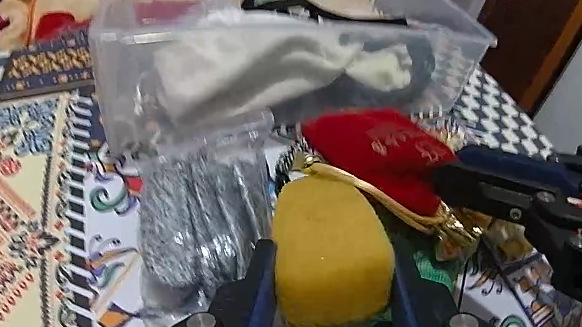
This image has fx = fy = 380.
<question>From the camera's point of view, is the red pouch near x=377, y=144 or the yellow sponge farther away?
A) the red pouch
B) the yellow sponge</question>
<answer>A)</answer>
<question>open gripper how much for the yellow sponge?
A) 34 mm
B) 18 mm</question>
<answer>A)</answer>
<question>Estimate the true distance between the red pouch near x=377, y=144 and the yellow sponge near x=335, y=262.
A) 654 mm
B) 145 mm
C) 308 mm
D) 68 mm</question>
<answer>D)</answer>
